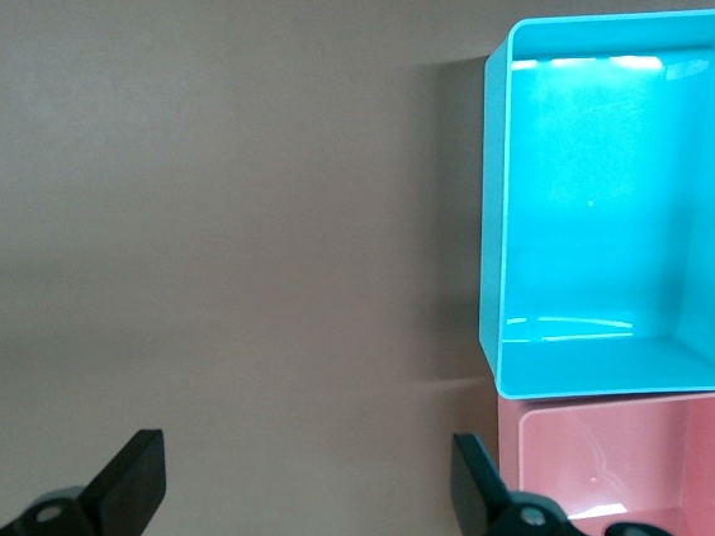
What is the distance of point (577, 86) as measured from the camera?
1.554 ft

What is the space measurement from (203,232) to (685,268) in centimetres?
50.4

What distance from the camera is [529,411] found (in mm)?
459

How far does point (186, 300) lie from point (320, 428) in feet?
0.67

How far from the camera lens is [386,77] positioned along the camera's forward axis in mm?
465

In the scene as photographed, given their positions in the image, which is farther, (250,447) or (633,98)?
(250,447)

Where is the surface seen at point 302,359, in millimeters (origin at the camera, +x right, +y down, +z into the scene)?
(-60, 99, 532)

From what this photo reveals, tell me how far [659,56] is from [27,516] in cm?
57.2

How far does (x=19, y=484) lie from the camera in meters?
0.56

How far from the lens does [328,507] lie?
0.58 meters

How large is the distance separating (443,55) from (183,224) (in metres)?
0.30

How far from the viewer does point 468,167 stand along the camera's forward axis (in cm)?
48.8

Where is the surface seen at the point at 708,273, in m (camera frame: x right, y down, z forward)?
(0.347, 0.005, 0.491)

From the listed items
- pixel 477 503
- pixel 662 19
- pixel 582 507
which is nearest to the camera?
pixel 477 503

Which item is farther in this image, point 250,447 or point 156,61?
point 250,447

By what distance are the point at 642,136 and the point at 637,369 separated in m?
0.23

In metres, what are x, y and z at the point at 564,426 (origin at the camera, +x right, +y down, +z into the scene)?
(0.237, 0.181, 0.565)

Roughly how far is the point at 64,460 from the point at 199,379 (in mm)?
194

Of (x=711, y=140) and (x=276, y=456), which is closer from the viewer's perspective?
(x=711, y=140)

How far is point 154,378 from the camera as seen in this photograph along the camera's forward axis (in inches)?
20.95

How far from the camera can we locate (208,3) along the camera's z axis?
444 mm

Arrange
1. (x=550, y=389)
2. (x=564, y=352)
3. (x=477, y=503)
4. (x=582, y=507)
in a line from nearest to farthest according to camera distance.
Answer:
(x=477, y=503), (x=550, y=389), (x=564, y=352), (x=582, y=507)

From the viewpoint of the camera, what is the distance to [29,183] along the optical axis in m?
0.48
